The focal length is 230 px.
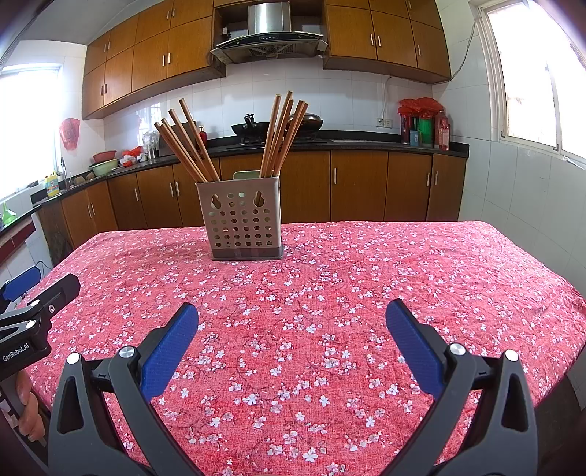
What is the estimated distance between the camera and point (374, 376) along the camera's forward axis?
18.0 cm

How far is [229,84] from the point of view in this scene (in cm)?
168.1

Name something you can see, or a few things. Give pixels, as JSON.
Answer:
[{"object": "window", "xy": [535, 73]}, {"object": "chopsticks", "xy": [190, 143]}]

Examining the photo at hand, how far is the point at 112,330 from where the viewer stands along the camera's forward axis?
0.721 feet

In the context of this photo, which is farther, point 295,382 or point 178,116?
point 178,116

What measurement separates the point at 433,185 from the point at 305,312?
1.695 meters

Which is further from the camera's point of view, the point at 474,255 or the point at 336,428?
the point at 474,255

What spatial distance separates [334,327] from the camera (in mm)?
245

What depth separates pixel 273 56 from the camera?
144.6 centimetres

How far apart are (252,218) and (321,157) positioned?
3.997 ft

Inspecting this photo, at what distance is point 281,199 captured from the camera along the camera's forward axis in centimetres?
157.3

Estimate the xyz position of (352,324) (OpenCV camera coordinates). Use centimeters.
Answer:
(7.1, 10.2, 24.7)

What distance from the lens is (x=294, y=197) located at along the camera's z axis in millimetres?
1565

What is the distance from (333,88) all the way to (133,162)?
2.086 metres

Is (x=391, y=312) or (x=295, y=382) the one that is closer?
(x=391, y=312)

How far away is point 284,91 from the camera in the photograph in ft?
5.643

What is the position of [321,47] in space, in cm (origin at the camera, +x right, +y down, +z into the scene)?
(23.0, -152.4, 131.5)

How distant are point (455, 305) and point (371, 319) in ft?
0.432
